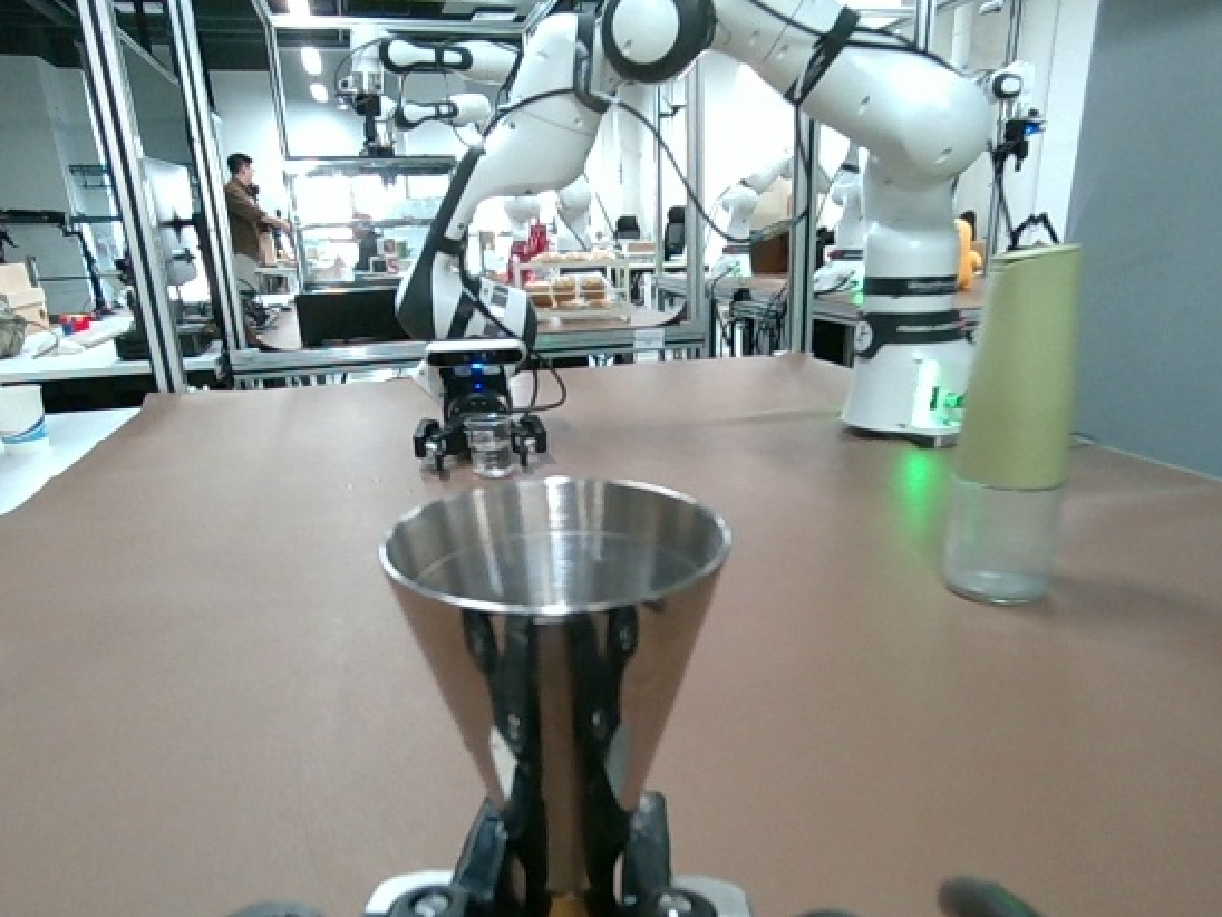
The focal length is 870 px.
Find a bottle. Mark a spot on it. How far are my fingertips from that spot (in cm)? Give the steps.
Where the fingertips would meet: pixel (572, 871), depth ≈ 16.4 cm
Bottle: pixel (1013, 447), depth ≈ 56.8 cm
Forward = object depth - fingertip depth = 56.8 - 16.4 = 40.4 cm
Right of the fingertips ≈ 26.6 cm
Down from the fingertips ≈ -12.7 cm
Distance = sqrt(forward^2 + right^2 + down^2) = sqrt(40.4^2 + 26.6^2 + (-12.7)^2) = 50.0 cm
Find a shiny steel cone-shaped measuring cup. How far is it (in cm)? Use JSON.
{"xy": [598, 645], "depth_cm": 10.2}
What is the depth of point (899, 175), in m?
0.955
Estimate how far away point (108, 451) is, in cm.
111.5
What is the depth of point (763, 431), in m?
1.111
